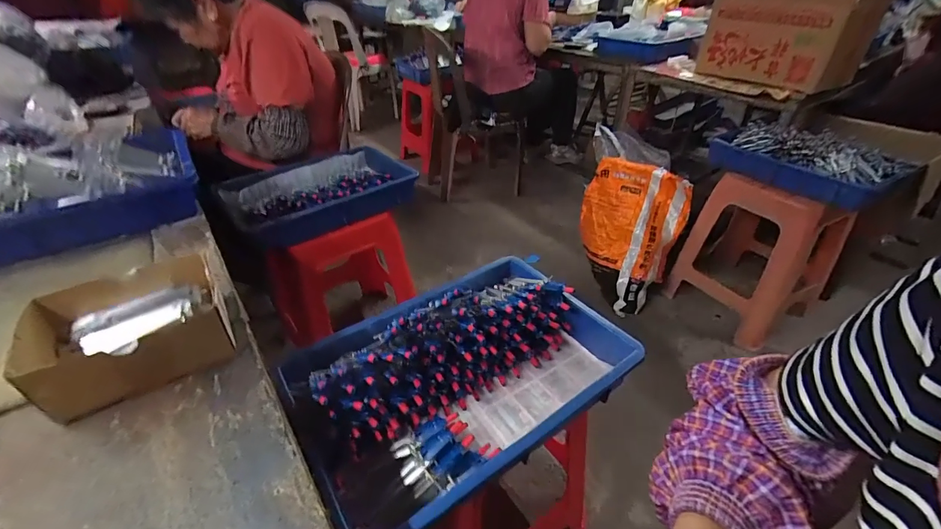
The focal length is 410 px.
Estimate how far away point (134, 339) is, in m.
0.401
